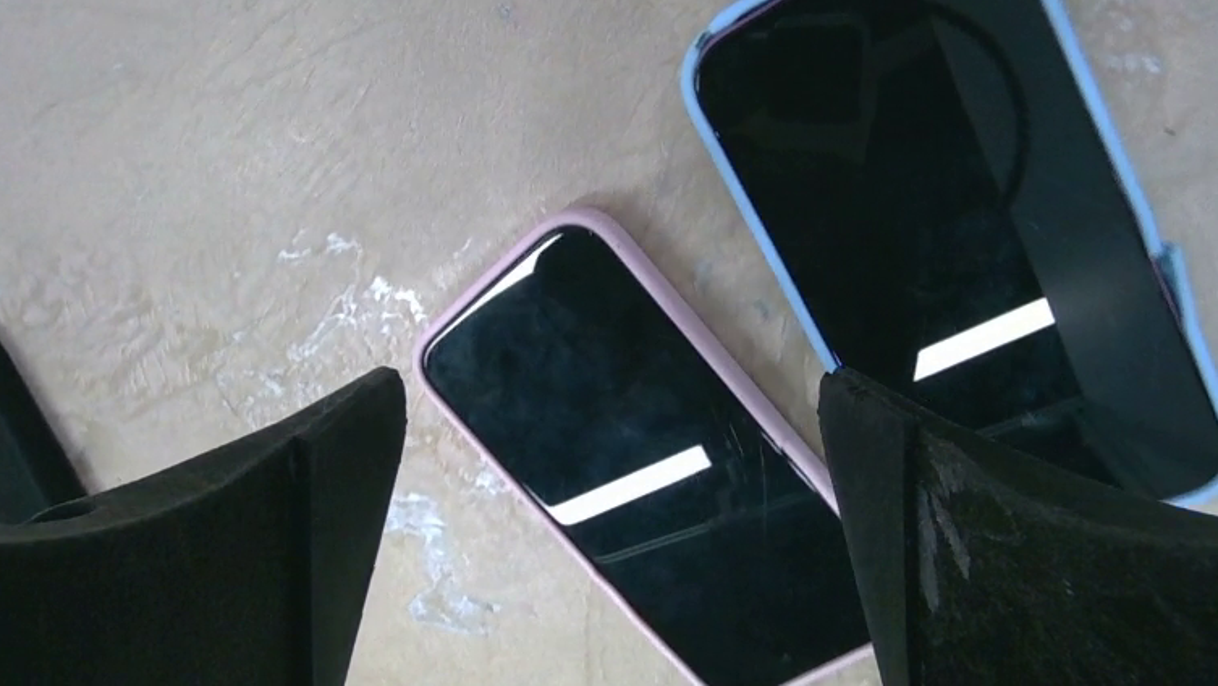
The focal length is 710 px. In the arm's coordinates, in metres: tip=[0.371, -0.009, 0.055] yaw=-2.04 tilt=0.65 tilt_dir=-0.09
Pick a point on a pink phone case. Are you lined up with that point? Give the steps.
Pink phone case: pixel (584, 217)
Going straight down, the gripper lands at: (649, 329)
Error right in the picture: about -0.018 m
Error up in the picture: about 0.028 m
Picture right, in the arm's axes = (cos(yaw), sin(yaw)) = (cos(-2.04), sin(-2.04)) = (-0.452, -0.892)
Picture up, in the arm's axes = (-sin(yaw), cos(yaw)) = (0.892, -0.452)
Move = error right * picture right + error up * picture up = -0.018 * (-0.452, -0.892) + 0.028 * (0.892, -0.452) = (0.033, 0.003) m
Target = tip + move = (0.371, -0.009) + (0.033, 0.003) = (0.404, -0.006) m
Length of the move = sqrt(0.033^2 + 0.003^2) = 0.033 m
Lined up (within 0.02 m)? 0.033 >= 0.02, so no
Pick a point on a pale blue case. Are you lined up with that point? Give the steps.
Pale blue case: pixel (1165, 253)
Going straight down, the gripper lands at: (649, 329)
Error right in the picture: about 0.113 m
Error up in the picture: about 0.026 m
Picture right, in the arm's axes = (cos(yaw), sin(yaw)) = (cos(-2.04), sin(-2.04)) = (-0.452, -0.892)
Picture up, in the arm's axes = (-sin(yaw), cos(yaw)) = (0.892, -0.452)
Move = error right * picture right + error up * picture up = 0.113 * (-0.452, -0.892) + 0.026 * (0.892, -0.452) = (-0.028, -0.113) m
Target = tip + move = (0.371, -0.009) + (-0.028, -0.113) = (0.343, -0.122) m
Length of the move = sqrt((-0.028)^2 + (-0.113)^2) = 0.116 m
Lined up (within 0.02 m)? 0.116 >= 0.02, so no
